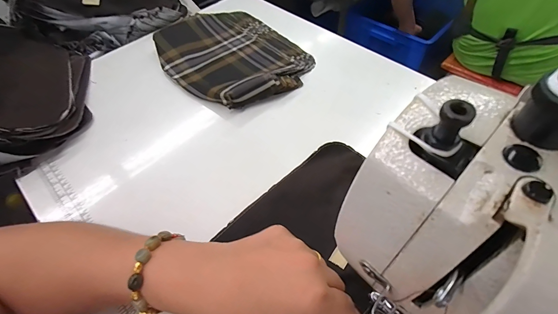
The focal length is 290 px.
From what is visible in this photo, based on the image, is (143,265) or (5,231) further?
(5,231)

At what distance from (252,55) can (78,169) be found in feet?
1.028

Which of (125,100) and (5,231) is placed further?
(125,100)

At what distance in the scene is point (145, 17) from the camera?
0.559 meters

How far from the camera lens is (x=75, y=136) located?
1.344 feet

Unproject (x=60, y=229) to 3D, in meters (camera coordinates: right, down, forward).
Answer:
(-0.199, 0.067, 0.266)

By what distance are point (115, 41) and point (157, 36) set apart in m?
0.124

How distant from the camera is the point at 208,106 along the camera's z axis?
442 mm

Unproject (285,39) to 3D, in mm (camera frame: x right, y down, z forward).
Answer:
(12, -218, 546)

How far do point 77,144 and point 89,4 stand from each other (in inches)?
13.21

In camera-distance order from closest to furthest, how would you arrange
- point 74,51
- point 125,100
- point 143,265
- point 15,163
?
1. point 143,265
2. point 15,163
3. point 125,100
4. point 74,51

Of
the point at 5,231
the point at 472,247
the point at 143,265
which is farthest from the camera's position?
the point at 5,231

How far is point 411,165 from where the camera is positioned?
0.101 meters

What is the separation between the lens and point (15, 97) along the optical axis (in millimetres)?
436

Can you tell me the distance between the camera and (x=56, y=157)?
1.283 ft

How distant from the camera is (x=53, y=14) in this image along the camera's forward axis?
545 millimetres

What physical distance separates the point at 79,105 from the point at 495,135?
1.661 ft

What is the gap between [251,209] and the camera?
33.0 cm

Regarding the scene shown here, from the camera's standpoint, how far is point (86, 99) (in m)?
0.453

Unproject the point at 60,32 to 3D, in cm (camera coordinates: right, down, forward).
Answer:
(-43.2, -24.5, 59.1)

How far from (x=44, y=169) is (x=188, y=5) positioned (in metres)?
0.567

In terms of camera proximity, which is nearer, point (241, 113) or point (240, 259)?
point (240, 259)
